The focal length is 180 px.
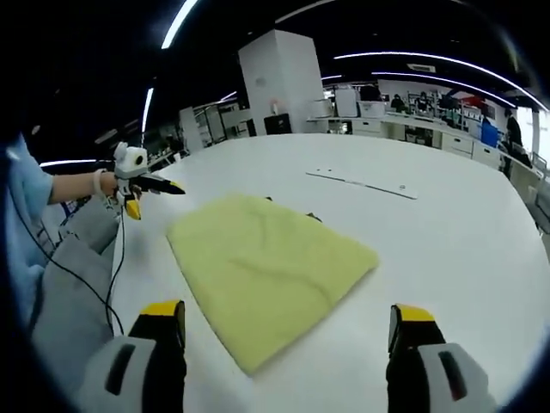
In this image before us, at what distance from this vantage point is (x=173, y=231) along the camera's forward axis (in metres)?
0.346

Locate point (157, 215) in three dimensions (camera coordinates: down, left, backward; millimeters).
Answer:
(-17, 389, -455)

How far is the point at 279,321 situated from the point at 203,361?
0.313 feet

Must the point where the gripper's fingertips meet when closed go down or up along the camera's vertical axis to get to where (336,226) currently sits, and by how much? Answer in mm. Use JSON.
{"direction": "up", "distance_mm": 47}

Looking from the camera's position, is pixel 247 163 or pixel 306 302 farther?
pixel 247 163

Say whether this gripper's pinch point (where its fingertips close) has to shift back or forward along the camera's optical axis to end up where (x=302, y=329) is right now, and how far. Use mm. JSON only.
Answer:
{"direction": "forward", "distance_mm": 22}

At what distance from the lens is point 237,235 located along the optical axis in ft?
0.974

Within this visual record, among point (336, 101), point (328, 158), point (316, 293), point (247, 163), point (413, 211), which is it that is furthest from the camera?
point (336, 101)

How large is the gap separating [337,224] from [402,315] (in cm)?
21.3

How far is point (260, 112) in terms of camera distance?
2.678 meters

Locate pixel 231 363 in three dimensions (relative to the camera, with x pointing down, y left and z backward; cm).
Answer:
(13.7, 5.2, -12.9)

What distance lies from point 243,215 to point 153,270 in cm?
20.7

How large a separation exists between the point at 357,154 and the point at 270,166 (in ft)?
1.014

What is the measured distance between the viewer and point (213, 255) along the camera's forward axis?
0.263 metres

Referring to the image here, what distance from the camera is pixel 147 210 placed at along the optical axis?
52.2cm

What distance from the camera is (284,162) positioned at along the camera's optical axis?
24.07 inches

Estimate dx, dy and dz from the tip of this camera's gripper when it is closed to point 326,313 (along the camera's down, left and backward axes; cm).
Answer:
(3.7, -3.1, -3.4)

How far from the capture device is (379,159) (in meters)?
0.506

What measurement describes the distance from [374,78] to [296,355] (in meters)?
6.952

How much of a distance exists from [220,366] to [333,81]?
22.692 feet

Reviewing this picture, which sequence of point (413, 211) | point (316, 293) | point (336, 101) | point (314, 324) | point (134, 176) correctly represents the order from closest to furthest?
point (314, 324) < point (316, 293) < point (413, 211) < point (134, 176) < point (336, 101)

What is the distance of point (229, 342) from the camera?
0.148 meters

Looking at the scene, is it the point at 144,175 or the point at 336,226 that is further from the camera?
the point at 144,175

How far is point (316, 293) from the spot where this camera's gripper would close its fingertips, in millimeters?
58

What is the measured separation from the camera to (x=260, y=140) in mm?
1168

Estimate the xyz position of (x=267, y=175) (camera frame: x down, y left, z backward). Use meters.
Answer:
(-0.132, 0.051, -0.518)

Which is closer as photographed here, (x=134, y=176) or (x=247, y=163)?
(x=134, y=176)
